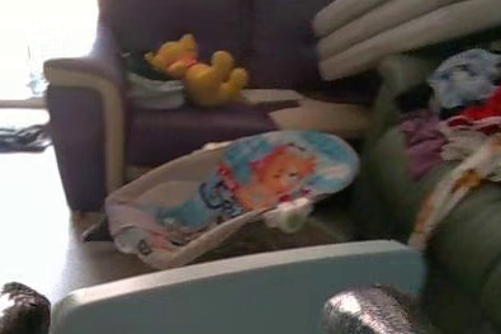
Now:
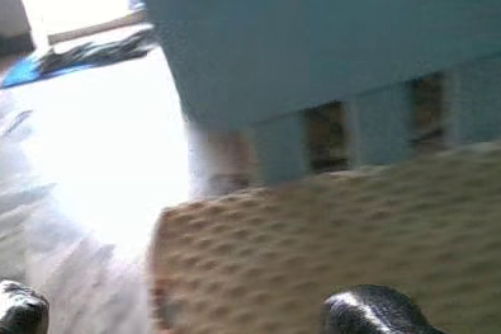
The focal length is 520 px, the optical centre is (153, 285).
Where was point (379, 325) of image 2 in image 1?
on the gripper
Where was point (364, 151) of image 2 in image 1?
out of view
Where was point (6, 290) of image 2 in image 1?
on the gripper
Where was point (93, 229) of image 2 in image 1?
out of view
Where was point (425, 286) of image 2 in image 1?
out of view
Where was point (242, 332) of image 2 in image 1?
out of view
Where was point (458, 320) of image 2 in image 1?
out of view
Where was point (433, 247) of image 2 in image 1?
out of view
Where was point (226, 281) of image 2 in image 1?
out of view
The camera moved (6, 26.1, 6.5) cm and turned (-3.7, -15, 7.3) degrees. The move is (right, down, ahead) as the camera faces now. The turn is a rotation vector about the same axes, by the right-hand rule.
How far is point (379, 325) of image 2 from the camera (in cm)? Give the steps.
Match in image 1: it moves with the camera, so can't triangulate
Depth ≈ 8.2 cm
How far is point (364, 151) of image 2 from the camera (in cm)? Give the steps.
Match in image 1: out of view, so can't triangulate
Depth ≈ 43.3 cm
